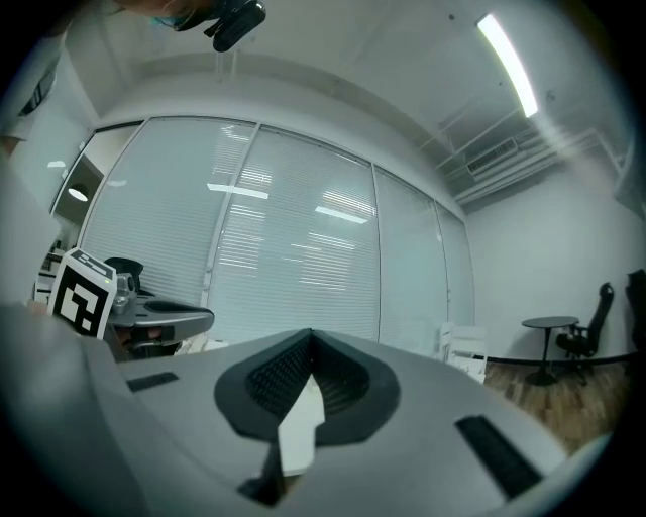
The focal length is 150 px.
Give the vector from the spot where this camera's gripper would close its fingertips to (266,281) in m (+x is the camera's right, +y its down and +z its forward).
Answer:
(-0.277, 0.078, 0.693)

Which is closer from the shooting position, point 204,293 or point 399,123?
point 204,293

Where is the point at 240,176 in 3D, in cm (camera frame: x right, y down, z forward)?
(-50.2, -51.9, 84.7)

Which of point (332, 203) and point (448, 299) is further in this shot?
point (448, 299)

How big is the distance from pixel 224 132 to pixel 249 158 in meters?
0.35

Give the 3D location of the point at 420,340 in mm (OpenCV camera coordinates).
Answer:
(922, 762, 1134)

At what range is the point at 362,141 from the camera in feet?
4.57

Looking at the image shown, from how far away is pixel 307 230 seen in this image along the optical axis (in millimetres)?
948

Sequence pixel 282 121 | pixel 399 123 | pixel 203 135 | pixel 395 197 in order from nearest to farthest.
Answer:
pixel 203 135 → pixel 282 121 → pixel 395 197 → pixel 399 123

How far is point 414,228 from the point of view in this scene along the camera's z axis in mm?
1390

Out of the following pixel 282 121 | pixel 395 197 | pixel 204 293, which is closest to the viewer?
pixel 204 293

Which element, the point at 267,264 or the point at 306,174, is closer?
the point at 267,264

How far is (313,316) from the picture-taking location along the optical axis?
2.802ft

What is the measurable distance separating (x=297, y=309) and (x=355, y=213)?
80.5cm

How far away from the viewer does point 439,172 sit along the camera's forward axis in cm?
212.7

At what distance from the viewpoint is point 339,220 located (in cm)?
105.6

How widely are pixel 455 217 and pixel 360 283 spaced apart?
2.37 m

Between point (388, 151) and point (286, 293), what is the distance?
193.1 centimetres

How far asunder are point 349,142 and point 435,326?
2.05 metres

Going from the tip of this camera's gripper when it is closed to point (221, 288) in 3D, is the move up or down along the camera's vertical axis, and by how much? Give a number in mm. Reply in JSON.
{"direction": "down", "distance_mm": 108}

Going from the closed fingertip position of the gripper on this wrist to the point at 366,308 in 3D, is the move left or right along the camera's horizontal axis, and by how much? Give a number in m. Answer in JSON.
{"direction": "right", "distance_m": 0.337}

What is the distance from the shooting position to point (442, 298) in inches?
53.99

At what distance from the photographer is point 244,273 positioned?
76.4 centimetres

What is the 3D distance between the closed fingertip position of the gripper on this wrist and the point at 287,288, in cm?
75.6

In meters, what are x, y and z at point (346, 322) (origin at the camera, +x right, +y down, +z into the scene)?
(0.177, 0.421, 0.926)

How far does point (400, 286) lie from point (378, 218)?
588 mm

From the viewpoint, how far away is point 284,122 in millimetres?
1059
